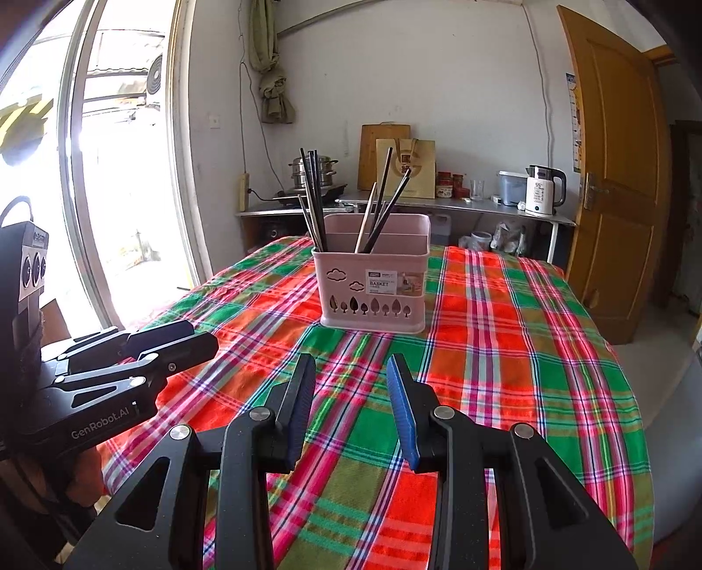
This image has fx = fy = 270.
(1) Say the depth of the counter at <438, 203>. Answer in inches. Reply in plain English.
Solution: I'd estimate 47.4in.
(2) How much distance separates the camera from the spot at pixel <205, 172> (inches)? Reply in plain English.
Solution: Looks like 47.7in.
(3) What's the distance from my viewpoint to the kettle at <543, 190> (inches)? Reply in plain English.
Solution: Estimated at 36.1in.
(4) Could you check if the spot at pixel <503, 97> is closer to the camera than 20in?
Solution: No.
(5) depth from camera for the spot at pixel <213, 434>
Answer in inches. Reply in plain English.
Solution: The depth is 2.8in.
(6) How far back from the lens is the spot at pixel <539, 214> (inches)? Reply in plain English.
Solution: That's 38.2in.
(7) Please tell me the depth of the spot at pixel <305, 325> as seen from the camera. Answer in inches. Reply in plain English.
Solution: Approximately 14.8in.
